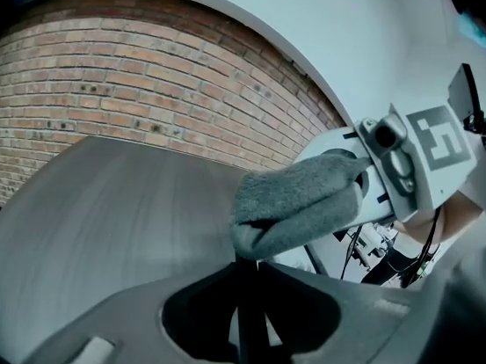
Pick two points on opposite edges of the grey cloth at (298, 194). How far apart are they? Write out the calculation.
True size ≈ 5.7 cm
Edge pixels: (291, 165), (311, 241)
Apparent size = √((311 - 291)² + (241 - 165)²) = 79 px
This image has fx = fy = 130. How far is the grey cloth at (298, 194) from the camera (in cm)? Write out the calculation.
Depth = focal length · true size / apparent size = 130 · 5.7 / 79 = 9.4 cm
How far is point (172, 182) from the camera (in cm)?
39.7
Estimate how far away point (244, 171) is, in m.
0.801
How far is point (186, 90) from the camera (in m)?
0.452
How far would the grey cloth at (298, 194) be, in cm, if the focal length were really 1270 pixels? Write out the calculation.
Depth = focal length · true size / apparent size = 1270 · 5.7 / 79 = 91.6 cm
